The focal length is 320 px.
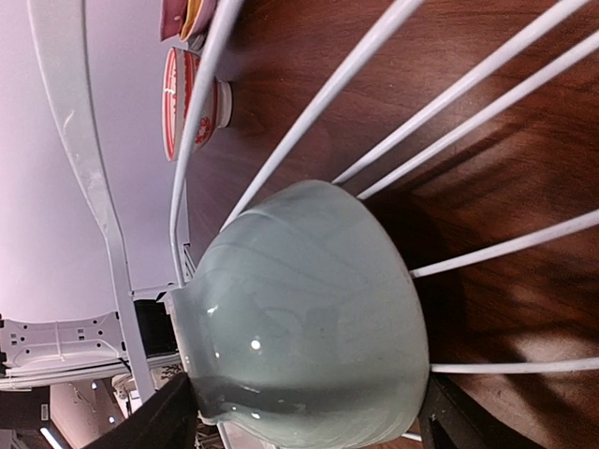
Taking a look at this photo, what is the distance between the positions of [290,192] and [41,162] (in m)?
0.594

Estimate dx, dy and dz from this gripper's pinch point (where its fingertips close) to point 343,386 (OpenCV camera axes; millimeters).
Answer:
(9, -10, -14)

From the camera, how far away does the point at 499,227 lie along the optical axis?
88 mm

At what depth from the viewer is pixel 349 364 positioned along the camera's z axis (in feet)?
0.257

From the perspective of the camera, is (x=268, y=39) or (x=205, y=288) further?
(x=268, y=39)

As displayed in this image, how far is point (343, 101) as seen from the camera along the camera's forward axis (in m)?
0.148

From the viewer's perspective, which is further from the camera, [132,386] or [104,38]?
[132,386]

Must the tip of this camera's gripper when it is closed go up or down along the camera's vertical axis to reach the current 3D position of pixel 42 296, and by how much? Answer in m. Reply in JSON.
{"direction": "down", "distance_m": 0.110}

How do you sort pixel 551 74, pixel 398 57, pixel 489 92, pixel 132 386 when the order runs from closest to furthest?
1. pixel 551 74
2. pixel 489 92
3. pixel 398 57
4. pixel 132 386

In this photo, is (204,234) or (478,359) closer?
(478,359)

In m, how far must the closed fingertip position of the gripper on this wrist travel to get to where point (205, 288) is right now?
0.047

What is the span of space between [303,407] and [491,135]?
0.098 metres

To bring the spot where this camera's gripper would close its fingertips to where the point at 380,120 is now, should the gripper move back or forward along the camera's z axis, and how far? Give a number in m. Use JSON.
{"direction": "forward", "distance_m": 0.036}

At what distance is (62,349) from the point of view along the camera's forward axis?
12.88 inches

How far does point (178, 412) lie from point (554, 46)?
5.93 inches

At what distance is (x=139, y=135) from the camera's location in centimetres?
51.0

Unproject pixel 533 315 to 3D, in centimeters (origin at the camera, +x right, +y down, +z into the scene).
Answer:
(7.2, 2.9, 7.9)

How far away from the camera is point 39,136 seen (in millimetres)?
426

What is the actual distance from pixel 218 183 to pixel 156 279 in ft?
1.366

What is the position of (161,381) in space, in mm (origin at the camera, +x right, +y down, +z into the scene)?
(-372, 415, 703)

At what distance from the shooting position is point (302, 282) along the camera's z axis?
0.084 meters

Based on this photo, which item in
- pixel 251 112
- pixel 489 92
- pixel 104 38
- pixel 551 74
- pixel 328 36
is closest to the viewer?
pixel 551 74

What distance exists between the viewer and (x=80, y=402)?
3279mm

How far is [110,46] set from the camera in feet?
1.447

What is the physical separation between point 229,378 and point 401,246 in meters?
0.085

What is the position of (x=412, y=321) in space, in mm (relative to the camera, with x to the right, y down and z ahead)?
(30, 28, 83)

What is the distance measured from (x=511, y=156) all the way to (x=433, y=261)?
1.94 inches
